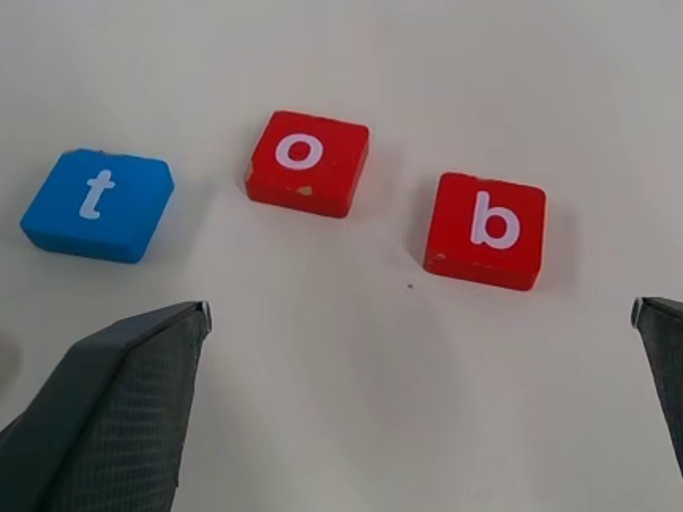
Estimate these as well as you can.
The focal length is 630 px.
**Quick one: the point at (264, 421) or the point at (440, 81), which is farther out from the camera?**
The point at (440, 81).

**The point at (370, 139) vs the point at (291, 500), which is nearer the lens?**
The point at (291, 500).

**Estimate depth: the point at (407, 478).**
13.7 cm.

**how far away is the point at (468, 433) from the camera in this shot**
14.1 cm.

**How far would I have to move to get from the point at (264, 421) to the point at (468, 433) in a straight line?**
4.7 cm.

**Find the depth of the point at (244, 43).**
22.4 cm.

